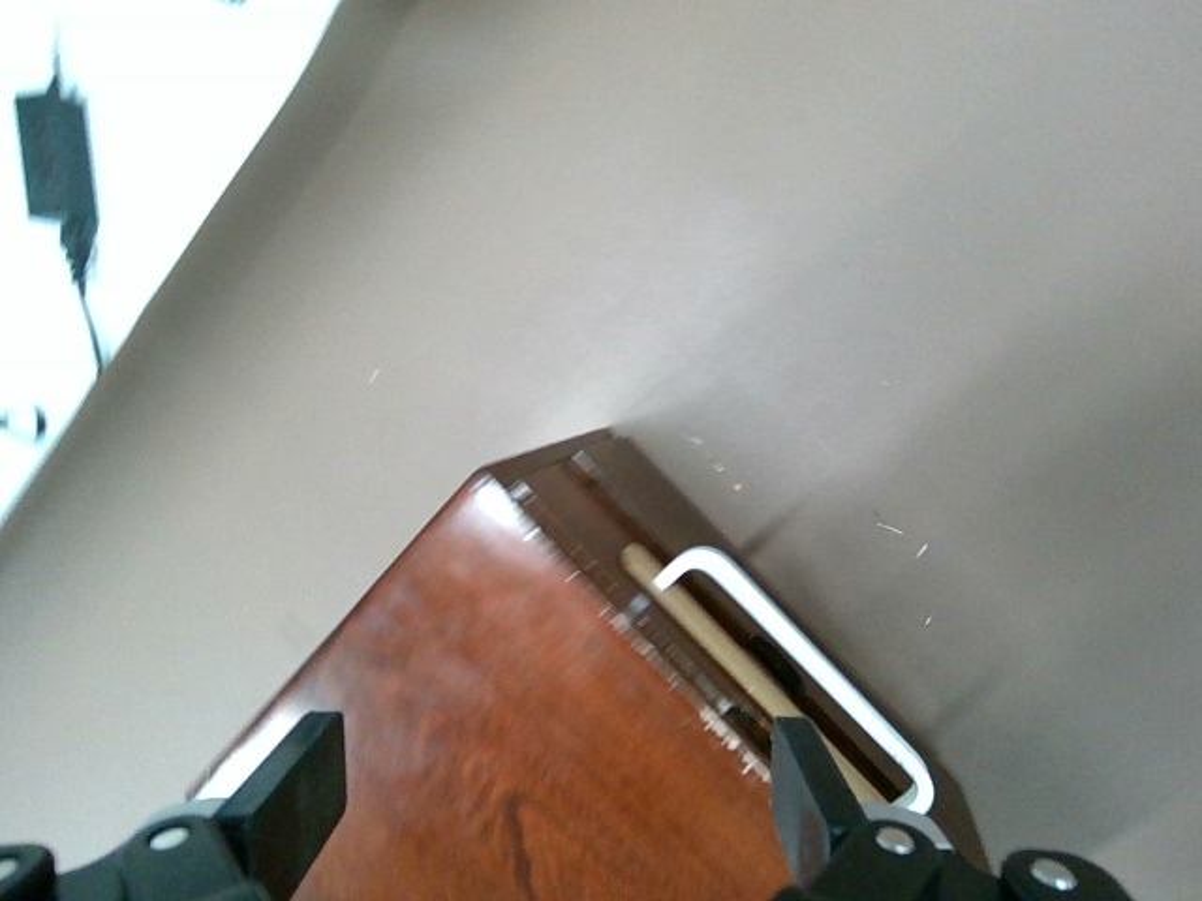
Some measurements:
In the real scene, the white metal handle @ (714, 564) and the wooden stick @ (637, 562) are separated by 0.038 metres, point to point.
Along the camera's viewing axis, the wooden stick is 0.358 metres out.
